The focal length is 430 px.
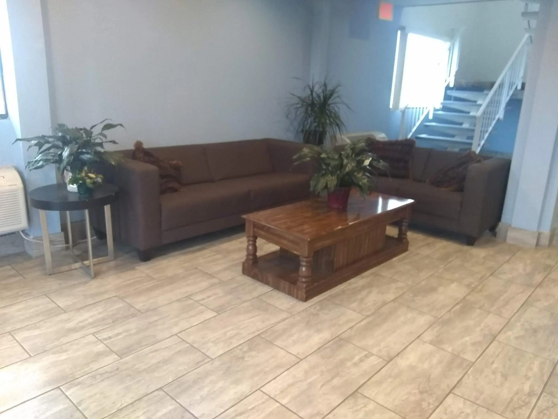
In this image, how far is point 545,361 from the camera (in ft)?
7.66

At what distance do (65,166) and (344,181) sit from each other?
1.95 meters

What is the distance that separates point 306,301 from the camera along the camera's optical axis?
285cm

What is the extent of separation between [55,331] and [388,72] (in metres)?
5.78

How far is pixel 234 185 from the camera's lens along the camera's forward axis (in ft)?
13.2

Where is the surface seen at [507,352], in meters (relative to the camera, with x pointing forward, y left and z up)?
(2.40, -1.26, -0.79)

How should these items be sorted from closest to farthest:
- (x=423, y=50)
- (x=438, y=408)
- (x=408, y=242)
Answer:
(x=438, y=408)
(x=408, y=242)
(x=423, y=50)

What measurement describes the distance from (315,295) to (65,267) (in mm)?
1822

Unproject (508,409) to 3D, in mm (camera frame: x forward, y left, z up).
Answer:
(1963, -1040, -904)

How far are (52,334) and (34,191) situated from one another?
116 cm

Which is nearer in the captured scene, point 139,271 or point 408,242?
point 139,271

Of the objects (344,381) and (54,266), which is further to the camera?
(54,266)

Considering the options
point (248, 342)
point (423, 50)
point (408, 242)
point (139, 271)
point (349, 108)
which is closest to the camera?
point (248, 342)

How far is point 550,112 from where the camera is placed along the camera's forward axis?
376cm

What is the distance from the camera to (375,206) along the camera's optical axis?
11.3 ft

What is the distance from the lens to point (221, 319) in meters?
2.60

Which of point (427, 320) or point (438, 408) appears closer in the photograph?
point (438, 408)

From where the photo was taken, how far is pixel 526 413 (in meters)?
1.95

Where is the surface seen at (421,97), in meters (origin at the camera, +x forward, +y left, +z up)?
(7.57, -2.49, 1.96)

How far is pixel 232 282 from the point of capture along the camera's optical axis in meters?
3.09

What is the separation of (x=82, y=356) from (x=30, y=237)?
1.62 m

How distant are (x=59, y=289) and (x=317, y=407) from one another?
191 cm

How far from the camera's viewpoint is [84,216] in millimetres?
3701
